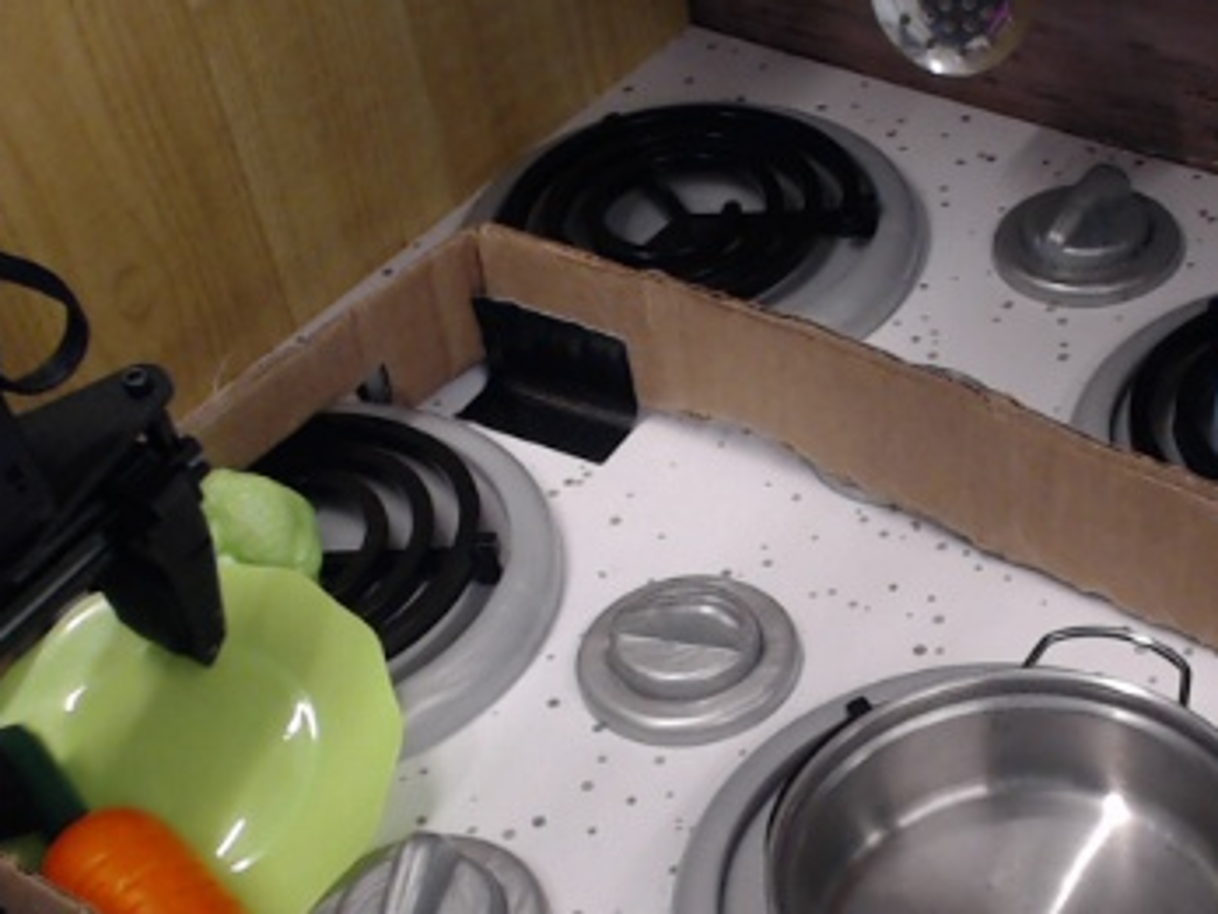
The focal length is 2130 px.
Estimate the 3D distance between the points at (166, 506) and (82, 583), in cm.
2.4
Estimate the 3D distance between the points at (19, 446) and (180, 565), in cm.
5.6
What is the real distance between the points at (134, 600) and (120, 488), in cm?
3.9
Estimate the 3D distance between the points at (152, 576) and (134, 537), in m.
0.014
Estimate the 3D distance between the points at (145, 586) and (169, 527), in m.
0.025
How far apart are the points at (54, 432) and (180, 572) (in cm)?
3.9
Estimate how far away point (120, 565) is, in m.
0.462
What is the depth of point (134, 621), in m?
0.482
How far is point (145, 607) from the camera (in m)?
0.472
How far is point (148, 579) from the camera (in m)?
0.458
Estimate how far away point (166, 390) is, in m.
0.439
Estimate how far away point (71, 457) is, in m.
0.428
